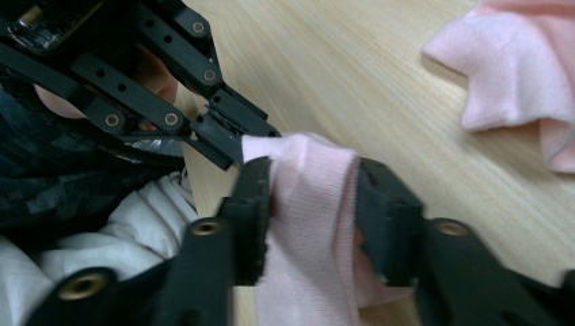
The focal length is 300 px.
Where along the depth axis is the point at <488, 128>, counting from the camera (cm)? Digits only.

11.2

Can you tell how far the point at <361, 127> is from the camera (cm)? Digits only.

15.4

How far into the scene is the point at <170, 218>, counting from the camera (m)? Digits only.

0.266

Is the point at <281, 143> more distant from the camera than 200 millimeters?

no

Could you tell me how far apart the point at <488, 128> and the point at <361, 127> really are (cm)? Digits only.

5.7

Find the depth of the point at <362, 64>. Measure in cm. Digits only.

17.1

